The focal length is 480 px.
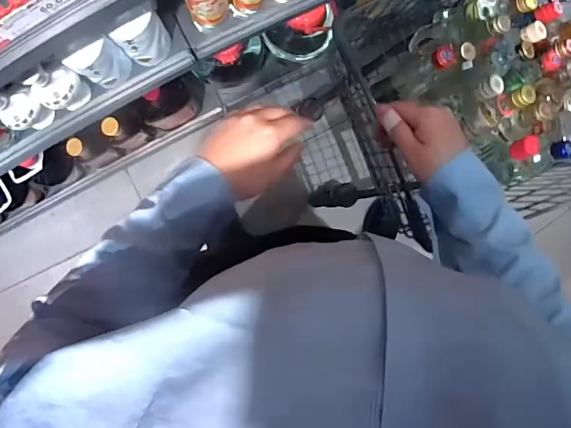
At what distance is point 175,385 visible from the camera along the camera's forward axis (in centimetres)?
19.2

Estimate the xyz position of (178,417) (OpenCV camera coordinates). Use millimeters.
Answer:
(-43, 87, 183)

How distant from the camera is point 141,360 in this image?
0.197m

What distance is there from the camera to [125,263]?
38.7cm

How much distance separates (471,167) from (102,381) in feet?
1.111

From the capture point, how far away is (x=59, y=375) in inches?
7.39

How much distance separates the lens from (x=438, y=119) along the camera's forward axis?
0.404 metres

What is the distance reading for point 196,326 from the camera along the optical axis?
0.209 meters

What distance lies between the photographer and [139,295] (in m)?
0.396

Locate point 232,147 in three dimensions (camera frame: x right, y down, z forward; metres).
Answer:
(-0.048, -0.060, 0.425)

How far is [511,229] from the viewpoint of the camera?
0.386 m

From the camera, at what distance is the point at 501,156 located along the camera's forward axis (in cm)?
73.5

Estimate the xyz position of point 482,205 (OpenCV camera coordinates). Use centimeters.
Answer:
(17.4, -0.4, 39.4)
